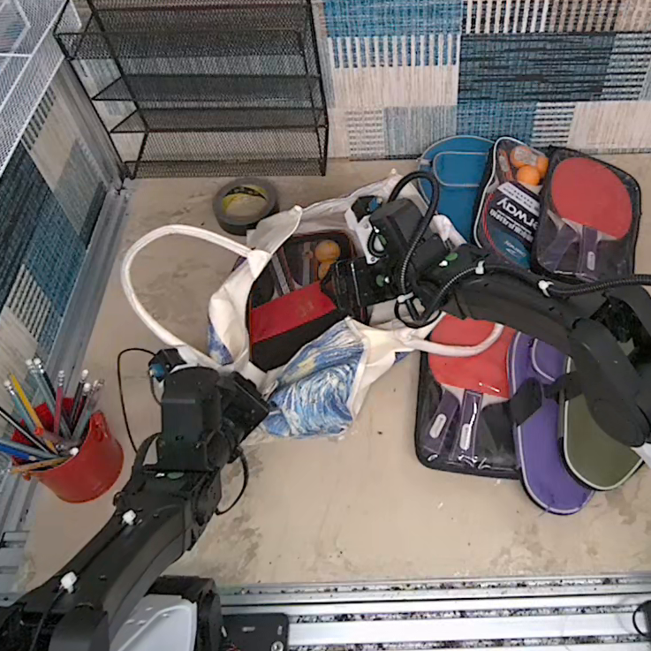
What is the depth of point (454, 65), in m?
1.119
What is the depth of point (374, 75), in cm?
113.2
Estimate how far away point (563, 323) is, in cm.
63.2
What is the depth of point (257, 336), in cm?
98.1
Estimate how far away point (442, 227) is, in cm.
89.3
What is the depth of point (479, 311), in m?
0.745
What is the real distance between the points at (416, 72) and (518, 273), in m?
0.546
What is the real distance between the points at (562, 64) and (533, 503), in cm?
68.9
